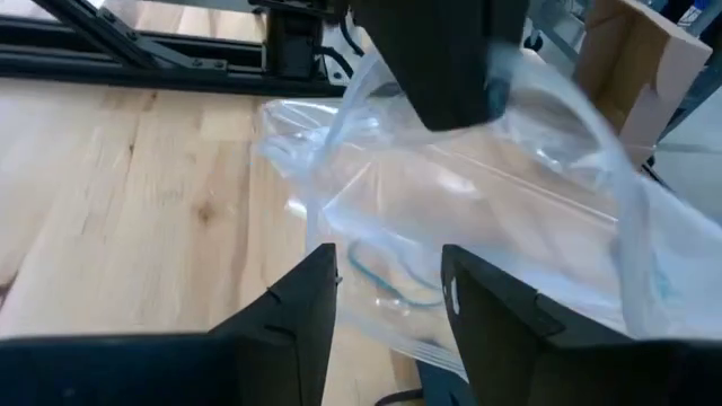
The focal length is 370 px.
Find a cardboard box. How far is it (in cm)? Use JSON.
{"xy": [640, 63], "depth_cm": 32.4}
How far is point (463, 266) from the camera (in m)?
0.089
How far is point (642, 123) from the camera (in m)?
0.344
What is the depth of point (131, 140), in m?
0.307
